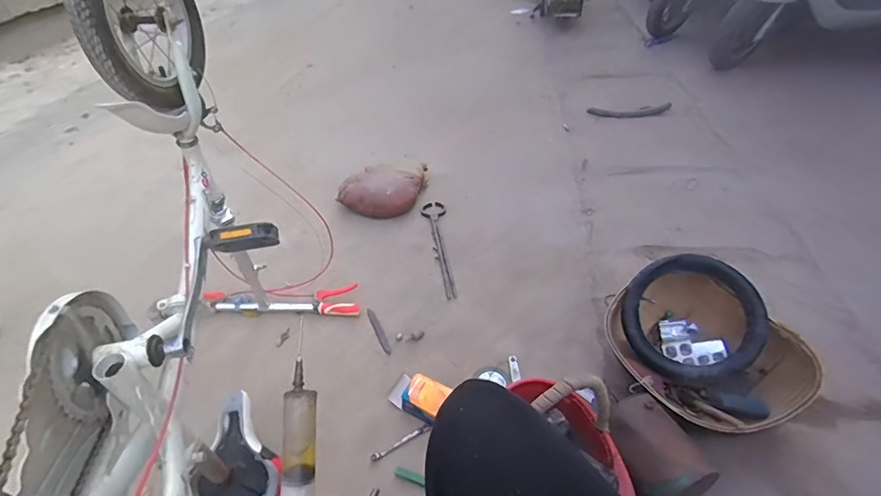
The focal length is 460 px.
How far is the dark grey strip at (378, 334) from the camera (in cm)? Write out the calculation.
Endpoints: (369, 308), (390, 355)
True size ≈ 13.4 cm
Size in the image = √((390 - 369)² + (355 - 308)²) = 51 px
Distance from the camera = focal length × true size / size in the image = 460 × 13.4 / 51 = 120.9 cm
